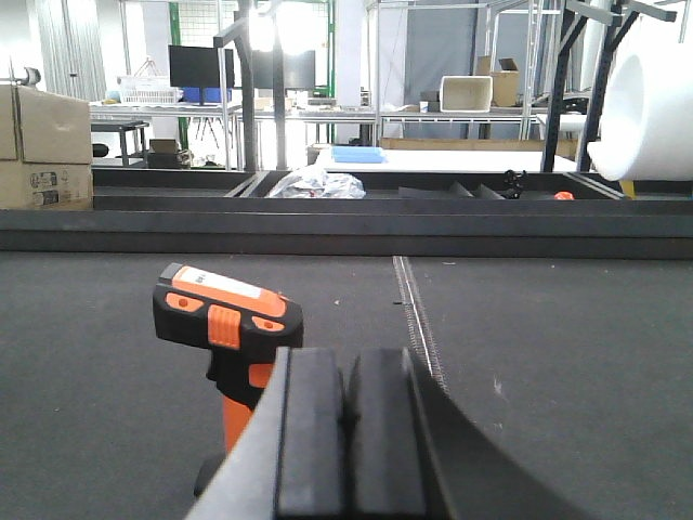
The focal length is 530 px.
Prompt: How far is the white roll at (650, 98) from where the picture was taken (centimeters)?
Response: roughly 135.8 centimeters

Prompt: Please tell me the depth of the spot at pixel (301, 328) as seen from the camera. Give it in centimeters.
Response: roughly 38.7 centimeters

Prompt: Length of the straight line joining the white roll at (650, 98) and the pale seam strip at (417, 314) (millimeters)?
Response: roughly 1015 millimeters

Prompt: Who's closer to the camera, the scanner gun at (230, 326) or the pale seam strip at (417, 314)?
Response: the scanner gun

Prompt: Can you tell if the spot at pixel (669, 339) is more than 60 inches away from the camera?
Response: no

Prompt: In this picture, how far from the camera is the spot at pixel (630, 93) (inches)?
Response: roughly 60.7 inches

